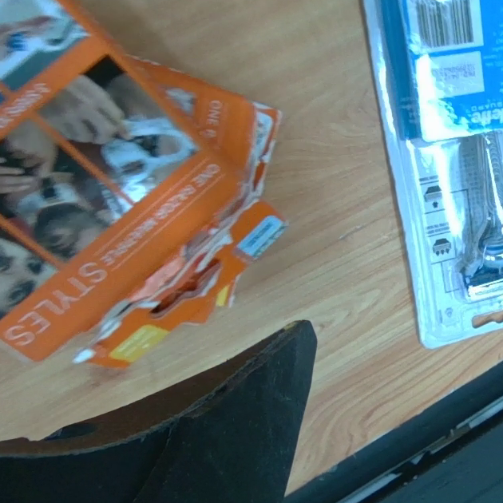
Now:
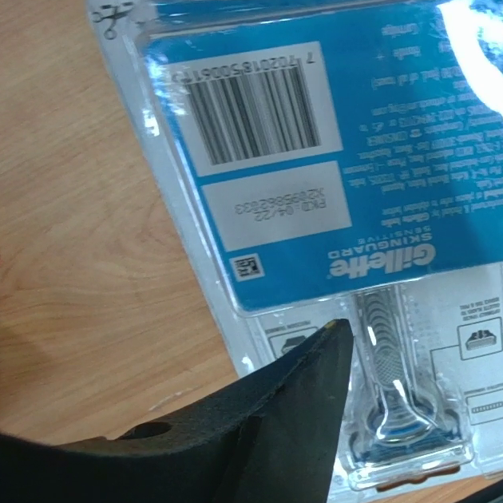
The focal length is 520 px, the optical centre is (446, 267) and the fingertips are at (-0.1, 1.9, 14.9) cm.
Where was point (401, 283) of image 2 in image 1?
out of view
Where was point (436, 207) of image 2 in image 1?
out of view
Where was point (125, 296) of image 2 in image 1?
[341, 149]
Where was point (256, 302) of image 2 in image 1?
[432, 135]
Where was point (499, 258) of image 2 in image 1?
out of view
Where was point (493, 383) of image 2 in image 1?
out of view
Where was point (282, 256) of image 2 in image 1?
[448, 107]
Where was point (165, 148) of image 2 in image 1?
[398, 41]
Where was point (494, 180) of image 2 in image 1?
out of view
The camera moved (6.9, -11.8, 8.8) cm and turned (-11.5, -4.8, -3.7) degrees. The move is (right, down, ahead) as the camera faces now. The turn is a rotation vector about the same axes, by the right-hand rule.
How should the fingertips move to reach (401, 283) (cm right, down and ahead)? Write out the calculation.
Same point in image 1: out of view, so can't triangulate
Depth by eye ≈ 14.5 cm
Right of the camera = (x − centre x) × depth ÷ focal length = (401 − 446) × 14.5 ÷ 520 = -1.3 cm
Down from the camera = (y − centre y) × depth ÷ focal length = (283 − 267) × 14.5 ÷ 520 = 0.4 cm
Offset = (right, down, depth) − fingertips = (-1.3, 0.4, 14.5) − (-0.1, 1.9, 14.9) = (-1.2, -1.5, -0.4) cm
Would closing now pinch that exact spot? maybe
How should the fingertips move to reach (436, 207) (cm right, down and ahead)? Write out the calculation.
Same point in image 1: out of view, so can't triangulate
Depth by eye ≈ 13.5 cm
Right of the camera = (x − centre x) × depth ÷ focal length = (436 − 446) × 13.5 ÷ 520 = -0.3 cm
Down from the camera = (y − centre y) × depth ÷ focal length = (207 − 267) × 13.5 ÷ 520 = -1.6 cm
Offset = (right, down, depth) − fingertips = (-0.3, -1.6, 13.5) − (-0.1, 1.9, 14.9) = (-0.2, -3.5, -1.4) cm
Would closing now pinch that exact spot? no
